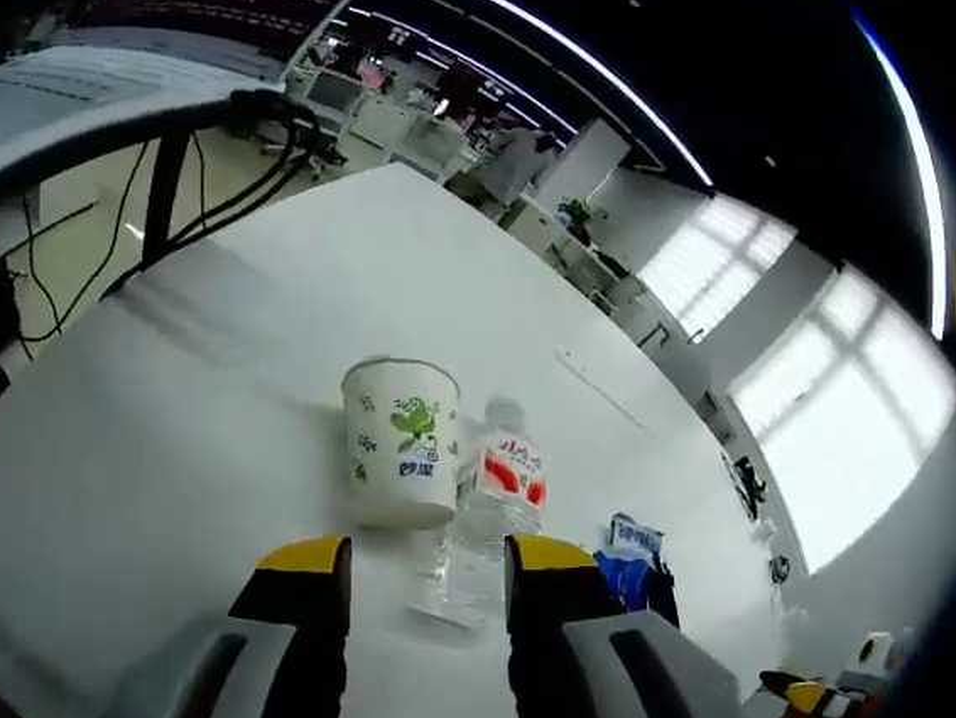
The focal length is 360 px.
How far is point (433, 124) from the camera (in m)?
2.07
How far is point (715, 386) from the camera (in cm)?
243.1
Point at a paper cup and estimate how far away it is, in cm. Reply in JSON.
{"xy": [401, 402], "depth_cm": 18.0}
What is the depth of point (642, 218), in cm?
448.6
